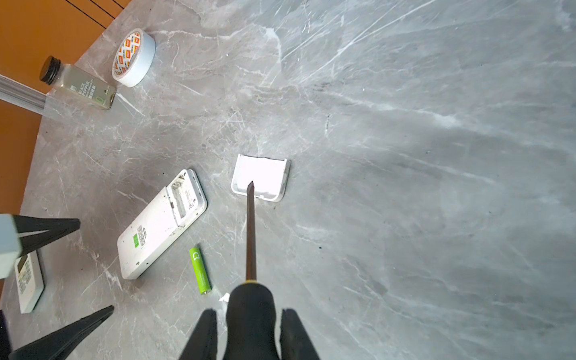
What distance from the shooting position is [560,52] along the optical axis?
17.9 cm

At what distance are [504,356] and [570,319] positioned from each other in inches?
1.32

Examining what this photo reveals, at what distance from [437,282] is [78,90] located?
535 mm

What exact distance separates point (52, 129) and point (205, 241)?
621mm

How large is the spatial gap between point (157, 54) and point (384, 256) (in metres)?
0.432

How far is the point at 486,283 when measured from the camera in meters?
0.169

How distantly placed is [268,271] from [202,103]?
21.0 centimetres

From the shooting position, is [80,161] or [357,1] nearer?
[357,1]

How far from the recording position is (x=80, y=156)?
1.552ft

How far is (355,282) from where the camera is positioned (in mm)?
199

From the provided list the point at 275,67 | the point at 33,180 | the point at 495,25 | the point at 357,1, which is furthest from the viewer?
the point at 33,180

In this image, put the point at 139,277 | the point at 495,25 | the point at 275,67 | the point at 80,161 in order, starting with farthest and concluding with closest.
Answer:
the point at 80,161 > the point at 139,277 > the point at 275,67 > the point at 495,25

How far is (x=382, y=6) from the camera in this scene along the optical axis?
0.240 metres

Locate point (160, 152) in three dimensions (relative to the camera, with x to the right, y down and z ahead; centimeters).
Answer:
(-17.3, -3.4, 34.5)

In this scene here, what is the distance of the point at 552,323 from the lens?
0.510 feet

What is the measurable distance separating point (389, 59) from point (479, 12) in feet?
0.192

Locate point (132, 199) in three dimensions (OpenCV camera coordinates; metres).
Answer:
(-0.219, 0.026, 0.353)

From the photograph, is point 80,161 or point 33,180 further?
point 33,180

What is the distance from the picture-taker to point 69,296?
375 mm

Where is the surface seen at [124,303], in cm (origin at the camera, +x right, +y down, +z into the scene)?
(-19.9, 14.1, 31.0)

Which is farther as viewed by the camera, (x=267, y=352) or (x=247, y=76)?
(x=247, y=76)

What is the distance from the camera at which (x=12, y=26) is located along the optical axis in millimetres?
516

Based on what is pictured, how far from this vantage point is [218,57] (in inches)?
13.18
